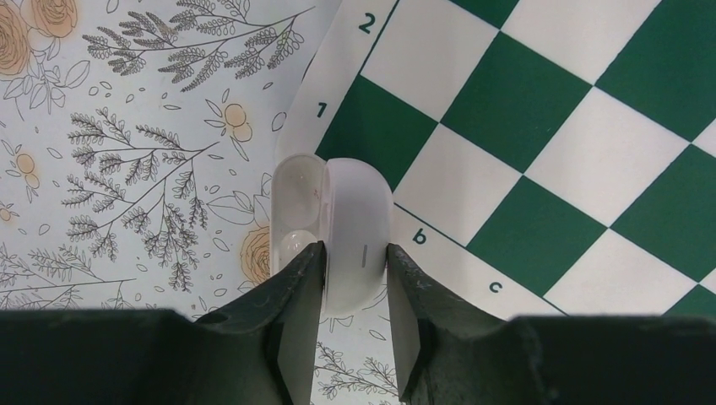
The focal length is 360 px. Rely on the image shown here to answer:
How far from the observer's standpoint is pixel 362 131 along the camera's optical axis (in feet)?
0.483

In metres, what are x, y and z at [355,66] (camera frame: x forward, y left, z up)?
(0.141, 0.001, 0.055)

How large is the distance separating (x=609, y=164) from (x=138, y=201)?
213 mm

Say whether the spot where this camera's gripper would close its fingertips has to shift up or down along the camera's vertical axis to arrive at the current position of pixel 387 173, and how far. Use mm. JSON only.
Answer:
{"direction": "up", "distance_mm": 32}

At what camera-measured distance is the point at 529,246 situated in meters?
0.143

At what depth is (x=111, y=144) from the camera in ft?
0.599

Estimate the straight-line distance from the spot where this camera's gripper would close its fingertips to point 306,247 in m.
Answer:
0.021

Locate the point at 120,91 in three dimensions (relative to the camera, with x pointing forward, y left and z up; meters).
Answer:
(0.173, 0.115, 0.055)

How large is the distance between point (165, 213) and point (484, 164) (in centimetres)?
15.6

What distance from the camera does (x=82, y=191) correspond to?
19.6 centimetres

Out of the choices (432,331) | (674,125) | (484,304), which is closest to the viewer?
(432,331)

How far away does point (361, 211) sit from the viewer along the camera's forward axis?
0.132 metres

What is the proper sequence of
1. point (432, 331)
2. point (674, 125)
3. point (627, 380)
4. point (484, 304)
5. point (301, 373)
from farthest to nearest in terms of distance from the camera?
point (484, 304), point (674, 125), point (301, 373), point (432, 331), point (627, 380)

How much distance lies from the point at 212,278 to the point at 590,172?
0.179 metres

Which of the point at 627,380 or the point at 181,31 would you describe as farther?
the point at 181,31

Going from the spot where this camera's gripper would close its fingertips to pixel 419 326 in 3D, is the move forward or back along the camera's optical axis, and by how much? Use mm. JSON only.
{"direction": "back", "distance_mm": 80}

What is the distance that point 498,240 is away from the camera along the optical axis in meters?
0.146

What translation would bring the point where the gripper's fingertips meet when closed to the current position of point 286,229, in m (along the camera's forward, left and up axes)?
(0.002, 0.028, 0.009)

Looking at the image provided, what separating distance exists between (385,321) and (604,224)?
0.326ft

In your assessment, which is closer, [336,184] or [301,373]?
[301,373]

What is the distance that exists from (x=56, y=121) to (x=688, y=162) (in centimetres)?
27.9

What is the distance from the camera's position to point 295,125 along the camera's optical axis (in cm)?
15.3

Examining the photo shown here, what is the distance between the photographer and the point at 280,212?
0.150m

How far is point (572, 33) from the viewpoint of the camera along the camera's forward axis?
0.120 metres

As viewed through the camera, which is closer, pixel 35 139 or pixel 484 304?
pixel 484 304

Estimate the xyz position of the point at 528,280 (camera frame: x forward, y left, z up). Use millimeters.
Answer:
(147, -68, -30)

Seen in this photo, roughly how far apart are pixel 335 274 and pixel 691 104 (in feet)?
0.436
